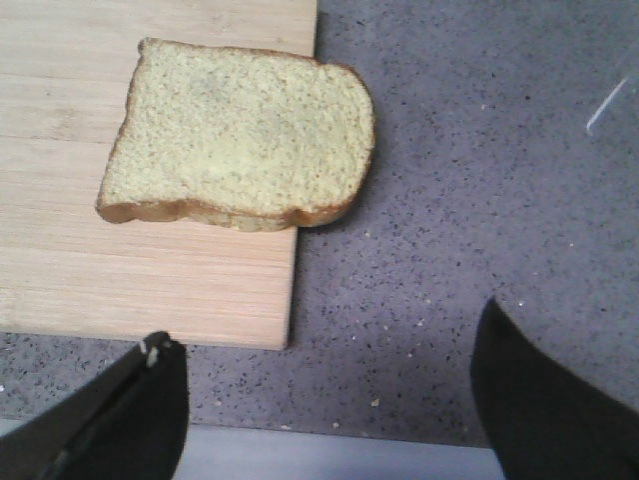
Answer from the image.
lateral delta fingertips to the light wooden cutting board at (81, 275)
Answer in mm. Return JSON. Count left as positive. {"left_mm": 126}
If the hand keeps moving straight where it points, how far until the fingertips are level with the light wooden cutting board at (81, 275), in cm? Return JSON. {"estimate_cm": 13.3}
